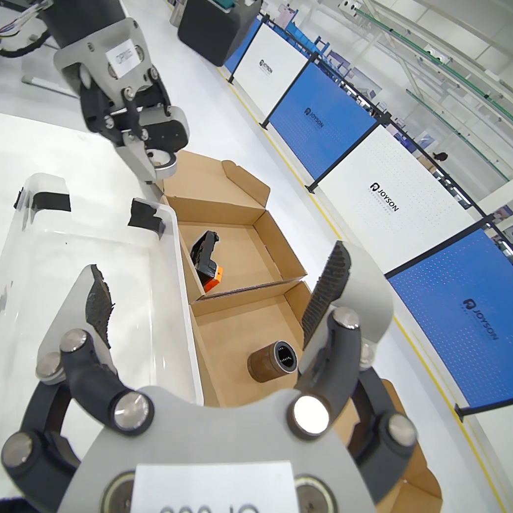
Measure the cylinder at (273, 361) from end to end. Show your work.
True span ≈ 8.3 cm
Edge pixels: (249, 373), (294, 352)
Span in pixels = √((294 - 249)² + (373 - 352)²) = 50 px
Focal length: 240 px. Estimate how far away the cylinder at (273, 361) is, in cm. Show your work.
Distance = focal length × true span / span in pixels = 240 × 8.3 / 50 = 39.8 cm
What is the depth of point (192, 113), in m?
2.460
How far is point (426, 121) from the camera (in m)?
3.291
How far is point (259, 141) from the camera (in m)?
3.051
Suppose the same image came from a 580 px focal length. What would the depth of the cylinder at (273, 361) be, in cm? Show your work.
Distance = focal length × true span / span in pixels = 580 × 8.3 / 50 = 96.3 cm
